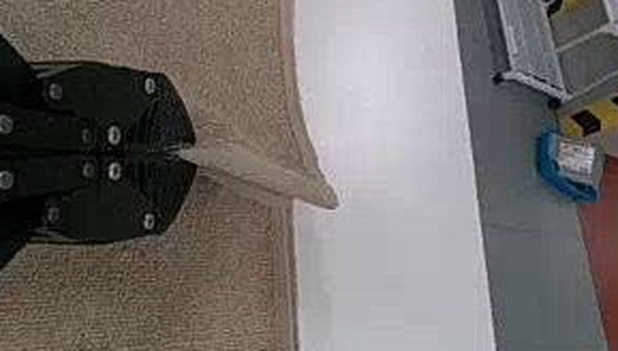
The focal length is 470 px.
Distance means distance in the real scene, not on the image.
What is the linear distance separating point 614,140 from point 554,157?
0.465 metres

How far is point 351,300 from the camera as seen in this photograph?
0.958 ft

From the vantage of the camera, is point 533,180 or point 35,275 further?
point 533,180

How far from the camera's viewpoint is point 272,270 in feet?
0.854

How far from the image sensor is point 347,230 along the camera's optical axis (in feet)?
1.005

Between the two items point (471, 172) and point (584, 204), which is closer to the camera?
point (471, 172)

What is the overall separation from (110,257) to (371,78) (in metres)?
0.225

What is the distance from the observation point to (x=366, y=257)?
0.307 metres

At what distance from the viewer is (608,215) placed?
201.8cm

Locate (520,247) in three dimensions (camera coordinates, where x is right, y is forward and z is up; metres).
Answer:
(0.765, 1.629, -0.260)

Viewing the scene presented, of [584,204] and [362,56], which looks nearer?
[362,56]

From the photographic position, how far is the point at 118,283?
0.740 ft

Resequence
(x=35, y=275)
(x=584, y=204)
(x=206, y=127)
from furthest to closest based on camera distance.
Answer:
(x=584, y=204) → (x=206, y=127) → (x=35, y=275)

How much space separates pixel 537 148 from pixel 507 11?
629 millimetres

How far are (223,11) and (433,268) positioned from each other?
0.225 metres

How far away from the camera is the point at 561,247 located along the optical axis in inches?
69.09

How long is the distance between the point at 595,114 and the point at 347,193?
203.1 cm

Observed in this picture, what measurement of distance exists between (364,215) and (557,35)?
2249 mm

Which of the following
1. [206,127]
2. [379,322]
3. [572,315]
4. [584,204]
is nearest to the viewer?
[206,127]

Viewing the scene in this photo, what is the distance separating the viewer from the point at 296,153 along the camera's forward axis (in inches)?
11.35

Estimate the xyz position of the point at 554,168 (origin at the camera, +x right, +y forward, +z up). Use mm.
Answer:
(1004, 1810, 29)

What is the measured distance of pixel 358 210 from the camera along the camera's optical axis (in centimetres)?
31.5

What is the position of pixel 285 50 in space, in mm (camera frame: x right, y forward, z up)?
(-15, 307, 83)
